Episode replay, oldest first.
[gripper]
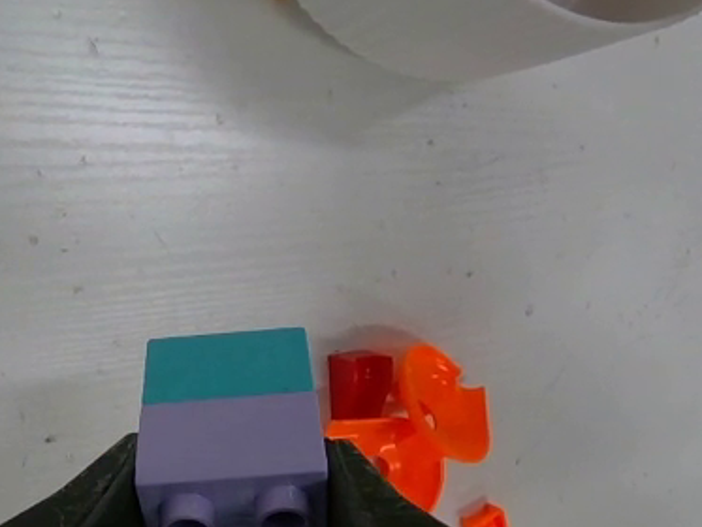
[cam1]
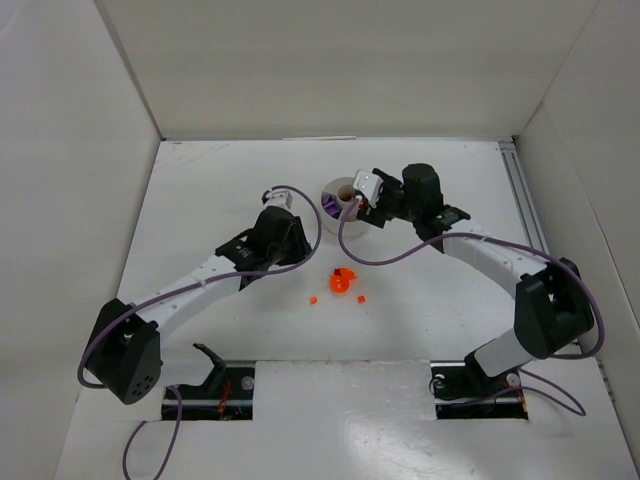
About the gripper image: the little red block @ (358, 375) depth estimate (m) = 0.26
